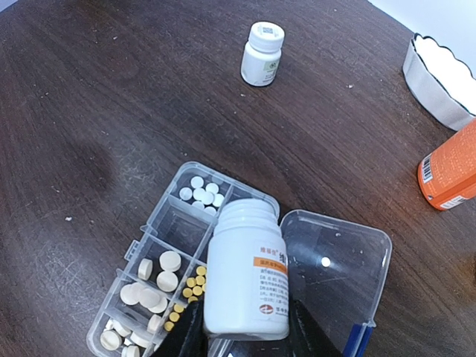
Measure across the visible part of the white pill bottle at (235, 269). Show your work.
Actual size ~ 2.9 cm
Opposite edges: (207, 269), (286, 269)
Size in pixels = 286 - 207 = 79 px
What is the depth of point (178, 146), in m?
0.173
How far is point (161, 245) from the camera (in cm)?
13.7
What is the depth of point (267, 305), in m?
0.073
